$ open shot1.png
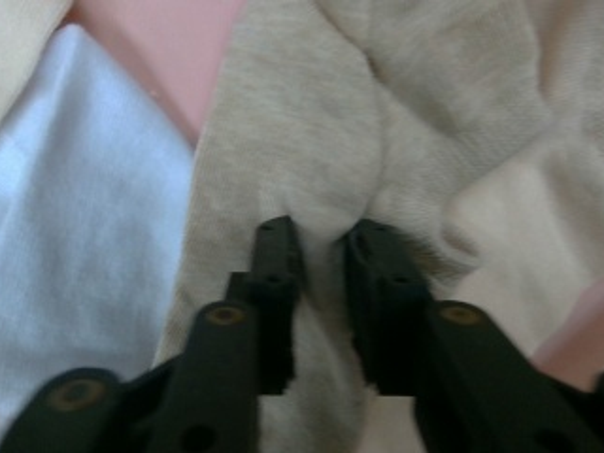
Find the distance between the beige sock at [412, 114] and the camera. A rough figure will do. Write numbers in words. ten centimetres
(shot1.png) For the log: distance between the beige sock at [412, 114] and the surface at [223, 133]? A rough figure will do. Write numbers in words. five centimetres
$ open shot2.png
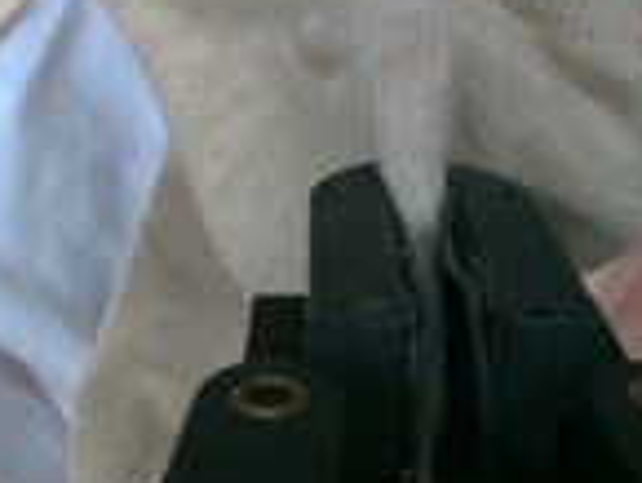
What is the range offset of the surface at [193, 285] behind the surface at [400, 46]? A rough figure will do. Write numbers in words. eleven centimetres
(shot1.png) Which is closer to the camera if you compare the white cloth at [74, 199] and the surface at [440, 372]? the surface at [440, 372]
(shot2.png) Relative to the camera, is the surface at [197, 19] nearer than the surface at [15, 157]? yes
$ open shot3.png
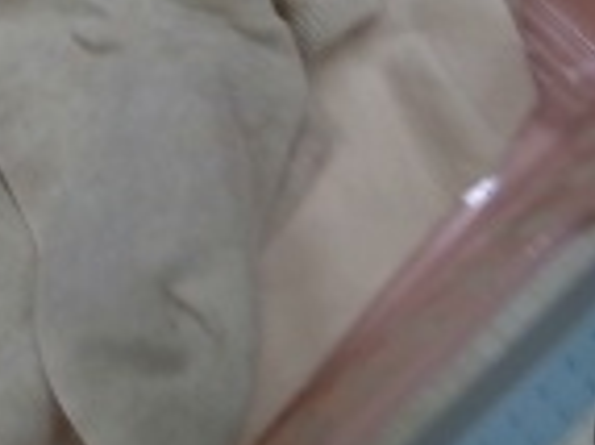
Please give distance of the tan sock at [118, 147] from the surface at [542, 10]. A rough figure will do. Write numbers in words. eleven centimetres
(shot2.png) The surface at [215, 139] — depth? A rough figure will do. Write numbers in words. fourteen centimetres
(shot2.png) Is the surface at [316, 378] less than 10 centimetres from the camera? yes
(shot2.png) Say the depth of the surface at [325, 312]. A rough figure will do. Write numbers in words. eight centimetres
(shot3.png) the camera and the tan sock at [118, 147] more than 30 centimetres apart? no
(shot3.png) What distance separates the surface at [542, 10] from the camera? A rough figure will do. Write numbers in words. twenty-four centimetres
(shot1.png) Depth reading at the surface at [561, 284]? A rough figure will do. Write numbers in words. eleven centimetres
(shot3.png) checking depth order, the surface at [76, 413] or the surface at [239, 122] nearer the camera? the surface at [76, 413]
